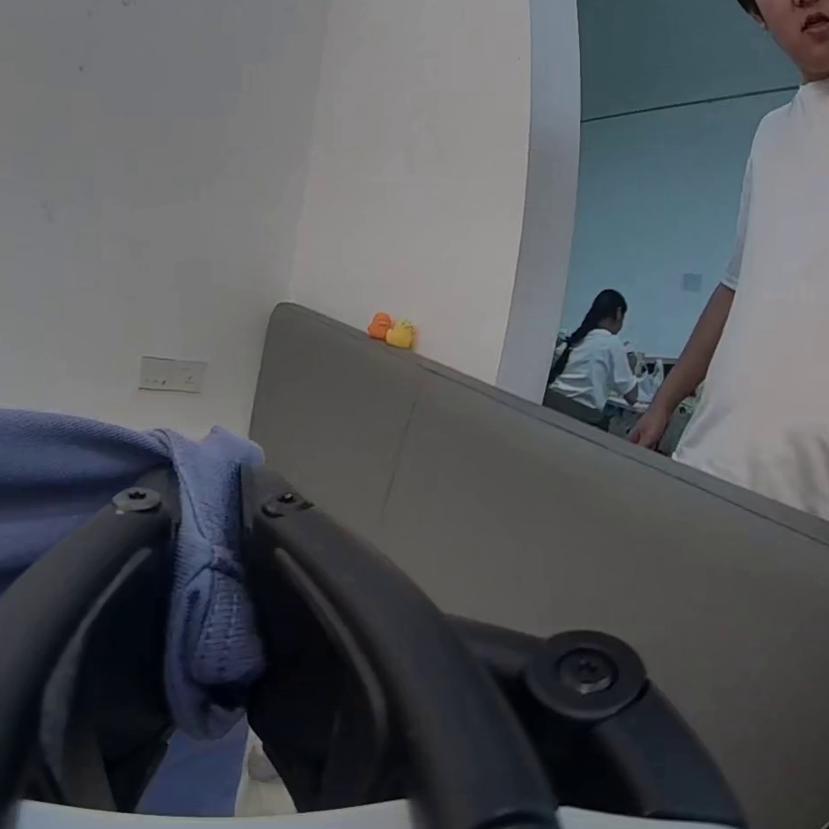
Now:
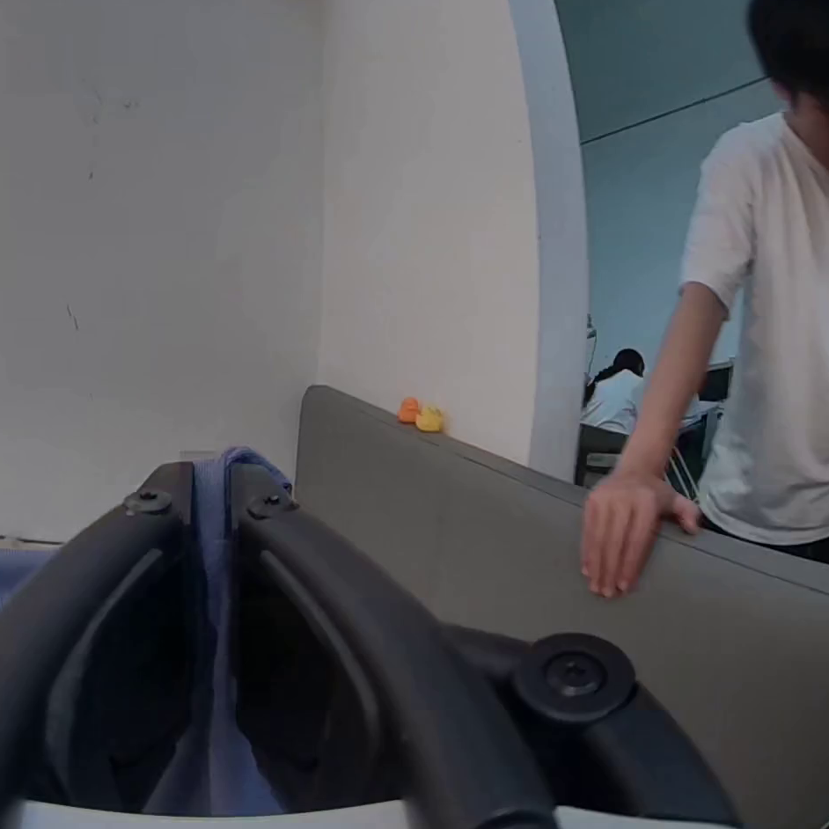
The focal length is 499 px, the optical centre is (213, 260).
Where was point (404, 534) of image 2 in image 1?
[362, 451]
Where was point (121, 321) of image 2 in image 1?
[95, 217]
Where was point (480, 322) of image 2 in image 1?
[461, 236]
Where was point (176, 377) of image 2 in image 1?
[146, 279]
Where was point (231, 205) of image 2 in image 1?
[220, 111]
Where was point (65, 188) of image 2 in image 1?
[52, 79]
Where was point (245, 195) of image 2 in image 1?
[234, 103]
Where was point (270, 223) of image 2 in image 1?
[257, 133]
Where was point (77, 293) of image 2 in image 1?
[53, 185]
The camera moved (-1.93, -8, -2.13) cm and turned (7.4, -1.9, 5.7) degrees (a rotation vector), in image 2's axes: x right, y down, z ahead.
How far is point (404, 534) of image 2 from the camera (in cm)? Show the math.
Match in image 1: (362, 451)
Lens distortion: too large to triangulate
Depth by eye ≈ 69.3 cm
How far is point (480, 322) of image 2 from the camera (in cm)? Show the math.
Match in image 1: (461, 236)
Lens distortion: too large to triangulate
Depth by eye ≈ 69.3 cm
